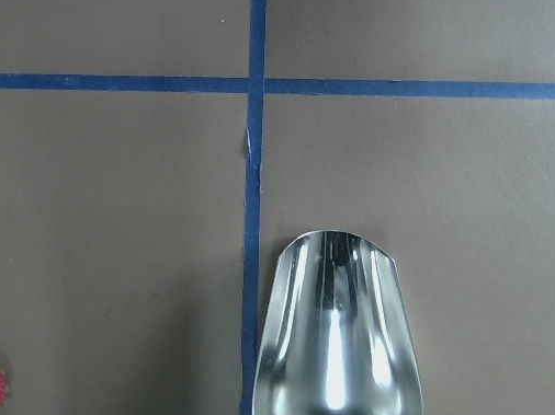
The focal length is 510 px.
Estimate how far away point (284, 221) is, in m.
0.326
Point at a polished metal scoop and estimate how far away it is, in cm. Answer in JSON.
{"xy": [337, 364], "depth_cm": 30.5}
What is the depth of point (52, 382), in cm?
33.0
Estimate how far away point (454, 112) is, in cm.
32.4
